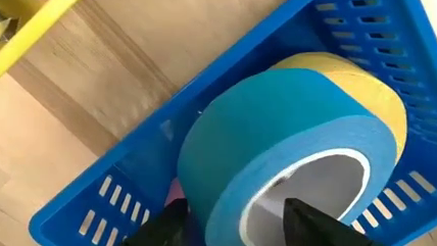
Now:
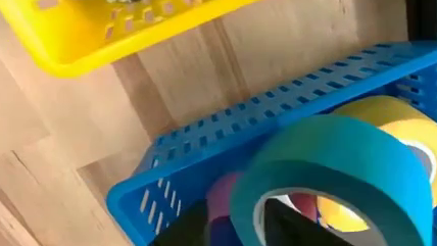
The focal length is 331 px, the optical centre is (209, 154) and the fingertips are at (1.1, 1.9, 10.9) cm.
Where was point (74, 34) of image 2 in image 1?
out of view
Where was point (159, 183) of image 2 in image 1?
[102, 191]
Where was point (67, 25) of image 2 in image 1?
out of view
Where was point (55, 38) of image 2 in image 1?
out of view
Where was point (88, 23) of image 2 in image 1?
out of view
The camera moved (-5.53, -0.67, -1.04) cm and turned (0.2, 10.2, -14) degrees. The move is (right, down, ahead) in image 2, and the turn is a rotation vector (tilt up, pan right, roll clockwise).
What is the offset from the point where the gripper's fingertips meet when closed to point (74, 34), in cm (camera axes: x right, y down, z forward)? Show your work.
Same point in image 1: out of view, so can't triangulate
Estimated depth ≈ 10.3 cm
Right of the camera = (x - centre x) × depth / focal length = (74 - 209) × 10.3 / 331 = -4.2 cm
Down from the camera = (y - centre y) × depth / focal length = (34 - 154) × 10.3 / 331 = -3.7 cm
Offset = (right, down, depth) - fingertips = (-4.2, -3.7, 10.3) - (1.1, 1.9, 10.9) = (-5.3, -5.6, -0.6) cm
Between the fingers? no
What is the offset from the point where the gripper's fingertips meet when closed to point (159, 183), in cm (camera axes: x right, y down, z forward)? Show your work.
Same point in image 1: (102, 191)
Lens distortion: small
Corrected for the turn = (102, 191) rotated by (-0.2, -10.2, 14) degrees = (26, 158)
Disparity in x = 26 - 159 = -133 px
Pixels from centre = 26 - 209 = -183 px
Depth = (focal length × move right - pixels from centre × move ahead) / disparity = (331 × (-5.53) - (-183) × (-1.04)) / (-133) = (-1830.43 - 190.32) / (-133) = -2020.75 / (-133) = 15.2 cm
Right of the camera = (x - centre x) × depth / focal length = (159 - 209) × 15.2 / 331 = -2.3 cm
Down from the camera = (y - centre y) × depth / focal length = (183 - 154) × 15.2 / 331 = 1.3 cm
Offset = (right, down, depth) - fingertips = (-2.3, 1.3, 15.2) - (1.1, 1.9, 10.9) = (-3.4, -0.6, 4.3) cm
Between the fingers? no
